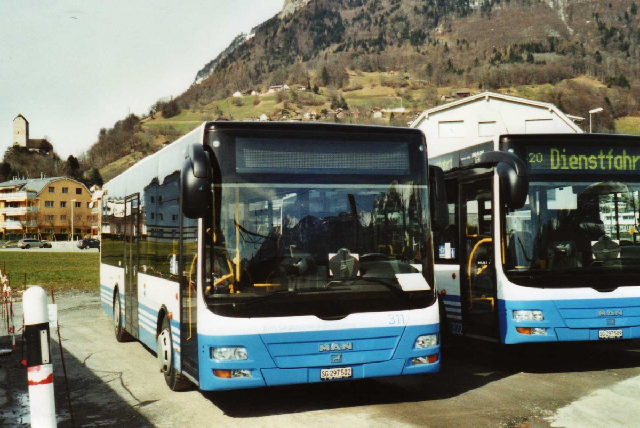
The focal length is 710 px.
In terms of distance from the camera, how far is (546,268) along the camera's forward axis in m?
8.95

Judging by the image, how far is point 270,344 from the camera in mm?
6668

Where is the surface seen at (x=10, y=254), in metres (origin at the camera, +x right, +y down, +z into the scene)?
(-29.29, 3.86, 67.50)

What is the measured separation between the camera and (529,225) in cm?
912

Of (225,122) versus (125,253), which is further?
(125,253)

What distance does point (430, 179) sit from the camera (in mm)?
7652

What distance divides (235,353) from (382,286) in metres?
1.58

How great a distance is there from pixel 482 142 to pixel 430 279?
3236 millimetres

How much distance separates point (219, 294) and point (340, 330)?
1.21 meters

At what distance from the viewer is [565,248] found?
9.05 metres

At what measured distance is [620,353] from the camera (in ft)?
35.5

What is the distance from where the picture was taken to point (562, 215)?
917 cm

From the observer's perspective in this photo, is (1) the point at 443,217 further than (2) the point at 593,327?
No

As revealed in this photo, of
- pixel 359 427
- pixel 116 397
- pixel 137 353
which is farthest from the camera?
pixel 137 353

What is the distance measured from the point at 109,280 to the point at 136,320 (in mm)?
3421

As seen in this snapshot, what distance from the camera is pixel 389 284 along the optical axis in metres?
7.09

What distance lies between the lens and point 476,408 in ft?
23.7

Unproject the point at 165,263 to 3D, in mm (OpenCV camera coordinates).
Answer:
(-1861, 599, 8570)

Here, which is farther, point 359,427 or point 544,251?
point 544,251

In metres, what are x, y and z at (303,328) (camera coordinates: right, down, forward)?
(-0.15, 1.09, 6.74)

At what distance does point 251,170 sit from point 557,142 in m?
4.59

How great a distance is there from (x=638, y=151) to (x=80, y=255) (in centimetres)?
6017

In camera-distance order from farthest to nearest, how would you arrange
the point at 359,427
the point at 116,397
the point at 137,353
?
the point at 137,353 → the point at 116,397 → the point at 359,427
